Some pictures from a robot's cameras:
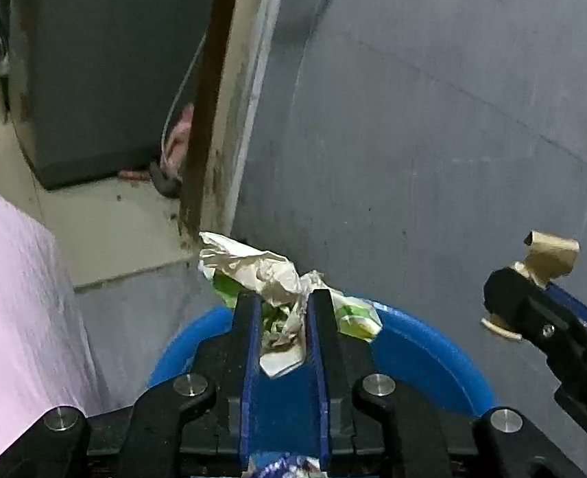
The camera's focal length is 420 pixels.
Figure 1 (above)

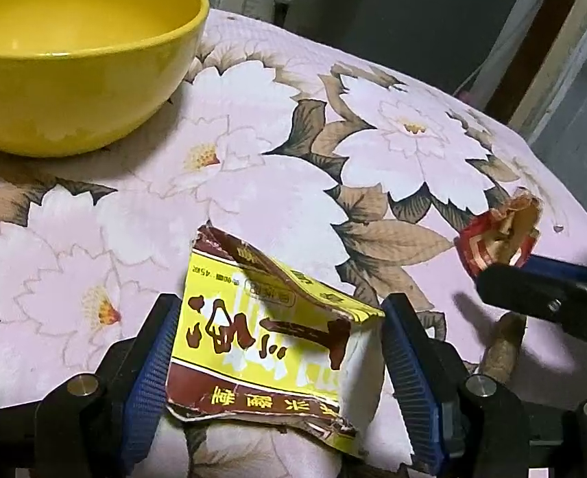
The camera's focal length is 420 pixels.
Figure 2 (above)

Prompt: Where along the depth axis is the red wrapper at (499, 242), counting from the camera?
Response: The red wrapper at (499, 242) sits about 17.9 cm away.

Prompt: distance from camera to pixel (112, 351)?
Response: Close to 8.9 cm.

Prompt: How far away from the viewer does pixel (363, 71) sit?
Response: It's about 25.8 cm away.

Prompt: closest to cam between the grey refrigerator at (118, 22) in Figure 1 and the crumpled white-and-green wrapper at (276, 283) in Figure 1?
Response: The nearer one is the crumpled white-and-green wrapper.

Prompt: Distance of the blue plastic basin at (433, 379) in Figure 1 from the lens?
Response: It's roughly 35.1 cm from the lens.

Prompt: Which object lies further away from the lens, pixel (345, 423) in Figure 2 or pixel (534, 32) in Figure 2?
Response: It would be pixel (534, 32) in Figure 2.

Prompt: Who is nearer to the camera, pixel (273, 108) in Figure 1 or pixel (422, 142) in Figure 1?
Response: I'd say pixel (422, 142) in Figure 1.

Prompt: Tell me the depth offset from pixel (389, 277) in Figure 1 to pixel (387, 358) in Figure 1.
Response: Roughly -37.0 cm.

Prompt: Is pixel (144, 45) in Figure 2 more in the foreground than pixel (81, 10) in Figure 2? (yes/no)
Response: yes

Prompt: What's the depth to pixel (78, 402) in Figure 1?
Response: Pixel (78, 402) in Figure 1 sits about 17.5 cm away.

